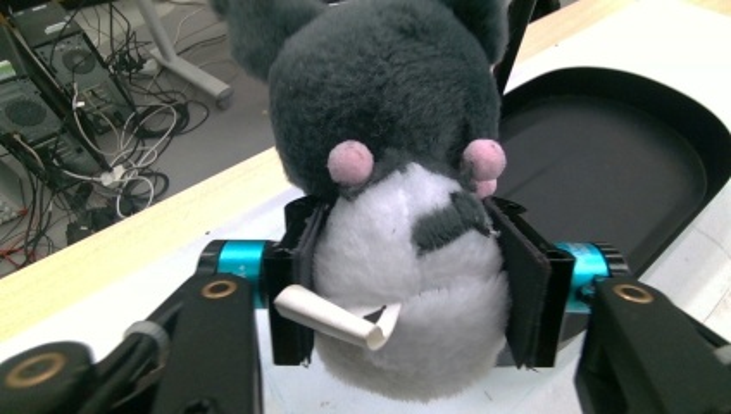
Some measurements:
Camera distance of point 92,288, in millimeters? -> The depth is 271 millimeters.
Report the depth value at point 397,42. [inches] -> The camera is 3 inches from point 397,42.
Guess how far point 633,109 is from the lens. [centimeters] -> That's 33 centimeters.
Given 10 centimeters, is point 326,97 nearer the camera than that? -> yes
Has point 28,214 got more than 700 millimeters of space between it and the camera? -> yes
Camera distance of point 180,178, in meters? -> Maybe 1.22 meters.
